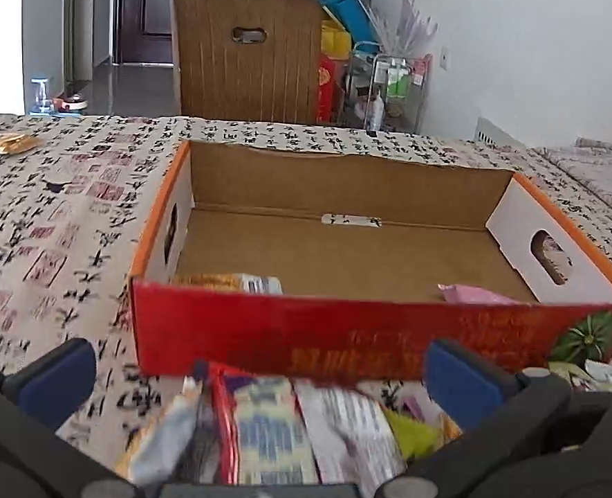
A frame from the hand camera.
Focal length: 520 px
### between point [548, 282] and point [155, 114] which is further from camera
point [155, 114]

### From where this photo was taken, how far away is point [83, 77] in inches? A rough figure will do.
144 inches

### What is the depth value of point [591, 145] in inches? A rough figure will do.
35 inches

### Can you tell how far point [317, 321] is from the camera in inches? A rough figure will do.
11 inches

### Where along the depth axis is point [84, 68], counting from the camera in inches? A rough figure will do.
143 inches

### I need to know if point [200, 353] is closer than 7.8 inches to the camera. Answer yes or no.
no

